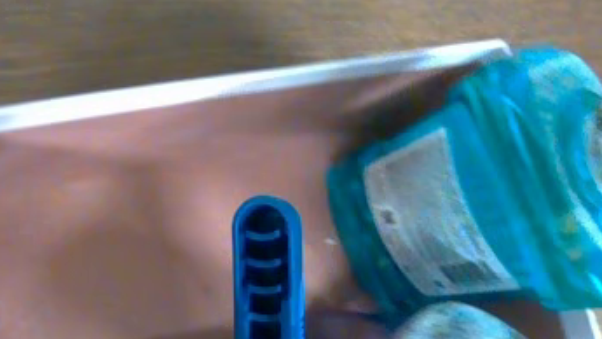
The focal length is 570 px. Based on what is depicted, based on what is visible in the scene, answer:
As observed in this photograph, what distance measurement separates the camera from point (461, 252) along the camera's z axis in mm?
193

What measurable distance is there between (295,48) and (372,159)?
86mm

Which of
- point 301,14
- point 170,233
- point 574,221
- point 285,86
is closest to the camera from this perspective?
point 574,221

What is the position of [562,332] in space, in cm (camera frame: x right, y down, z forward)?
(9.4, 5.9, 20.3)

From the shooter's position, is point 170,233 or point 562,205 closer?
point 562,205

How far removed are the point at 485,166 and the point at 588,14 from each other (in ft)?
0.831

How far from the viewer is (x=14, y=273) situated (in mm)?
215

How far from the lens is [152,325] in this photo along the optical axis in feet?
0.752

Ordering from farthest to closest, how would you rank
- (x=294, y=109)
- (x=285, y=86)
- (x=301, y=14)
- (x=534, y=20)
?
(x=534, y=20) → (x=301, y=14) → (x=294, y=109) → (x=285, y=86)

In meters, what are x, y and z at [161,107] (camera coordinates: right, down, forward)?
(-0.041, -0.018, 0.168)

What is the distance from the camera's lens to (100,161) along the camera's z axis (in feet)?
0.691

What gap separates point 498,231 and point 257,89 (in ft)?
0.283

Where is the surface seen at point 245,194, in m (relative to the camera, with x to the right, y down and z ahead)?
(-0.026, 0.012, 0.257)

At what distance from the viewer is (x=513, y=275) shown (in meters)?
0.180

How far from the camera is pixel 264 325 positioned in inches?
3.27

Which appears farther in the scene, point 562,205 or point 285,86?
point 285,86

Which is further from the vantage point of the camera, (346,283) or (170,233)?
(346,283)

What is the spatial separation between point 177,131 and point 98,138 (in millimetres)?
31

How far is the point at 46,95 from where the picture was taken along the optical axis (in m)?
0.240

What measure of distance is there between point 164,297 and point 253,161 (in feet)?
0.240

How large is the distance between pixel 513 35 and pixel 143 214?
0.786 ft

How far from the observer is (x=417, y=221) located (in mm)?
207

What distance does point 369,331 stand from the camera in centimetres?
20.7
